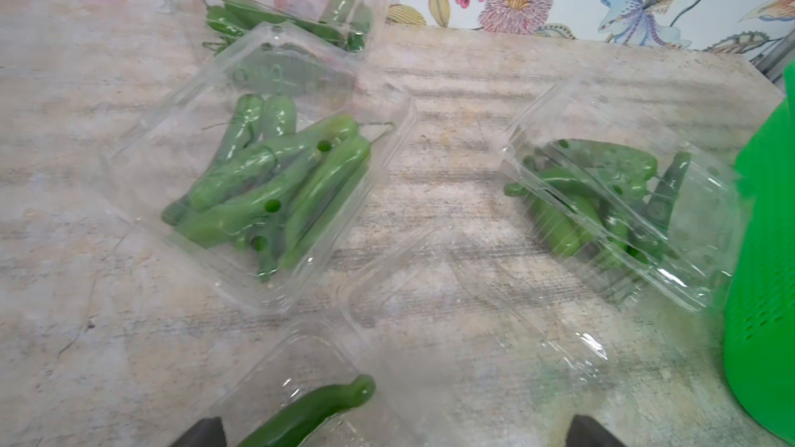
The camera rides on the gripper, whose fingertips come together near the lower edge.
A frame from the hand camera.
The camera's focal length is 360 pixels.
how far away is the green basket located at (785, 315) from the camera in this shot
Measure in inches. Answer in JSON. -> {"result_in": 8.3}
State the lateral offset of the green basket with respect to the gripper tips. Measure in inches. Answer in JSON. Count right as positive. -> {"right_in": 9.0}
